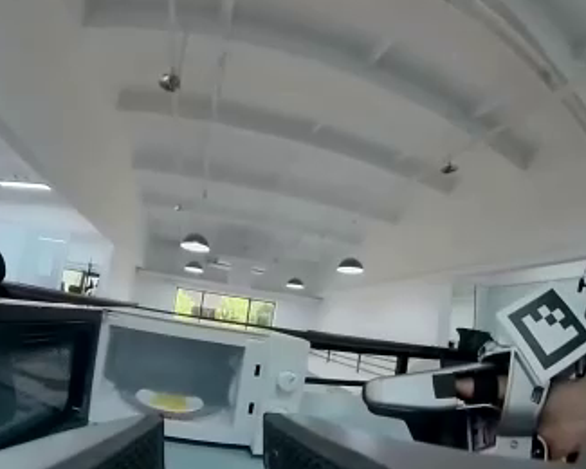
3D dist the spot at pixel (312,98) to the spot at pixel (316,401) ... 3521 mm
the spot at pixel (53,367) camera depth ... 277 mm
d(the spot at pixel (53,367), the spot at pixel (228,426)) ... 366 mm
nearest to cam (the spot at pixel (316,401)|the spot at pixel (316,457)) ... The spot at pixel (316,457)
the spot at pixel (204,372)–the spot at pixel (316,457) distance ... 592 mm
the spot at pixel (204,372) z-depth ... 554 mm
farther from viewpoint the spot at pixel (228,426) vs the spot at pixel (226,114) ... The spot at pixel (226,114)
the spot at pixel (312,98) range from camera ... 3534 mm
